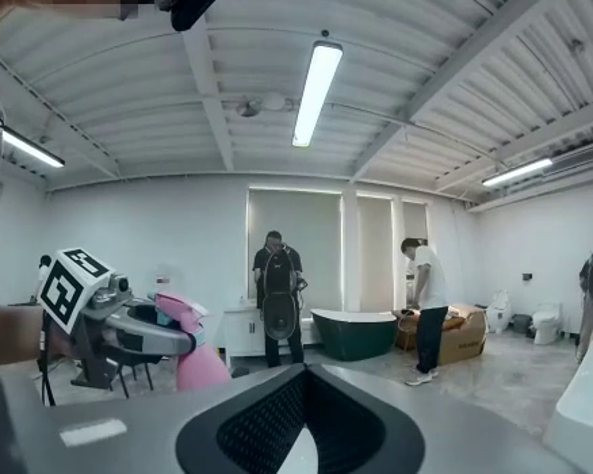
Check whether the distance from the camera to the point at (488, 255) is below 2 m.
no

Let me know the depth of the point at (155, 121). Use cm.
~199.8 cm

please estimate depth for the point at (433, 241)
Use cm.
~345.4 cm

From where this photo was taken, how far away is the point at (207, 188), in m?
~3.104 m

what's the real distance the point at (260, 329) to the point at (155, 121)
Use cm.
~276.8 cm

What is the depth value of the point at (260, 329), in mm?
~2354 mm

